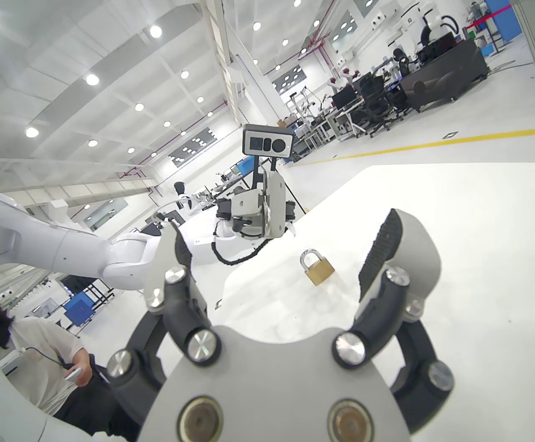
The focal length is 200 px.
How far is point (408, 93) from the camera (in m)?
2.963
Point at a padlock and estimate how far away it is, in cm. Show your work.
Location: (320, 271)
Endpoints: (305, 273), (324, 257)
Size in the image = sqrt((324 - 305)^2 + (273 - 257)^2) = 25 px
True size ≈ 4.2 cm
Distance from the camera = focal length * true size / size in the image = 200 * 4.2 / 25 = 33.6 cm
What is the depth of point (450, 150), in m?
1.631
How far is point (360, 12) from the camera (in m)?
4.382
